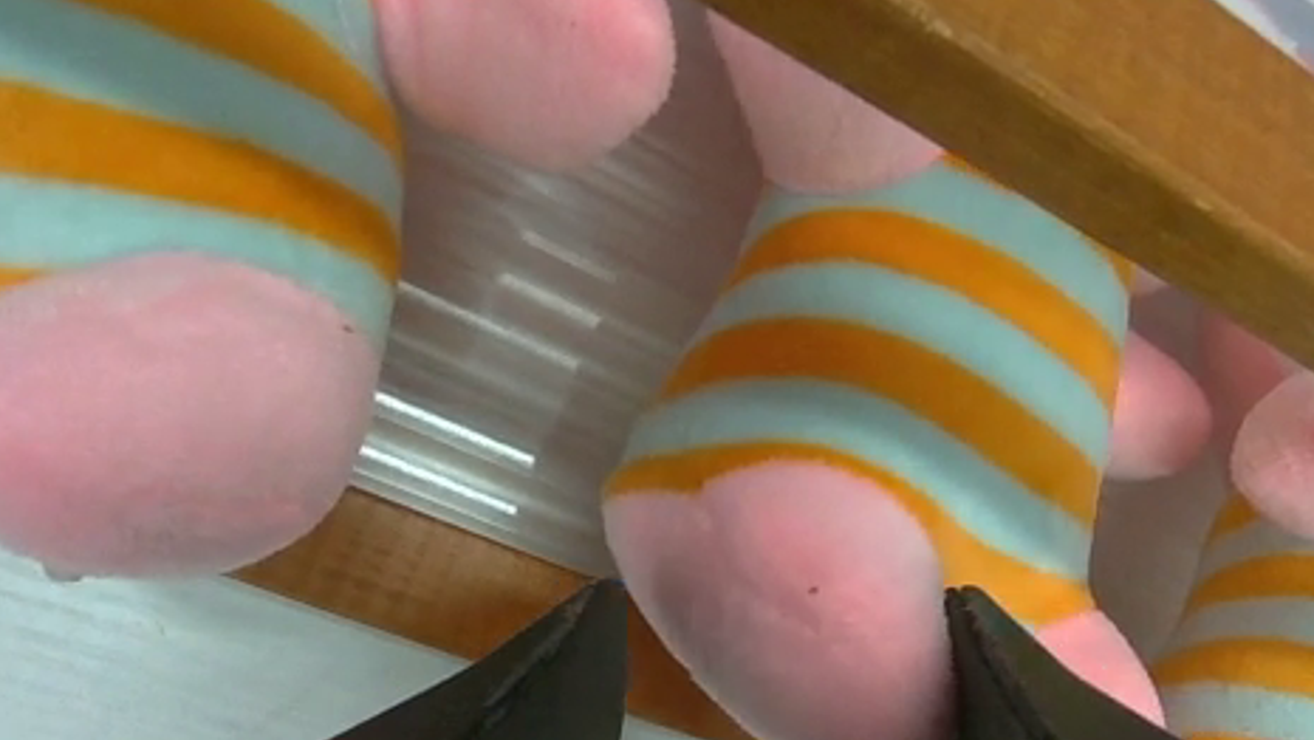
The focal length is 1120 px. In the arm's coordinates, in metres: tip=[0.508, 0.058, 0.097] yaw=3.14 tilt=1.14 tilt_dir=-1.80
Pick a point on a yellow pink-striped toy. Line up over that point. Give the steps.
Yellow pink-striped toy: at (182, 15)
Going straight down, the gripper lands at: (787, 606)
Error right in the image ≈ -0.076 m
Error up in the image ≈ 0.056 m
Image right, in the arm's axes = (cos(yaw), sin(yaw)) = (cos(3.14), sin(3.14)) = (-1.000, 0.002)
Image up, in the arm's axes = (-sin(yaw), cos(yaw)) = (-0.002, -1.000)
Move = error right * image right + error up * image up = -0.076 * (-1.000, 0.002) + 0.056 * (-0.002, -1.000) = (0.076, -0.056) m
Target = tip + move = (0.508, 0.058) + (0.076, -0.056) = (0.584, 0.002) m
Length of the move = sqrt(0.076^2 + (-0.056)^2) = 0.094 m
Already lined up (within 0.02 m)? 0.094 >= 0.02, so no
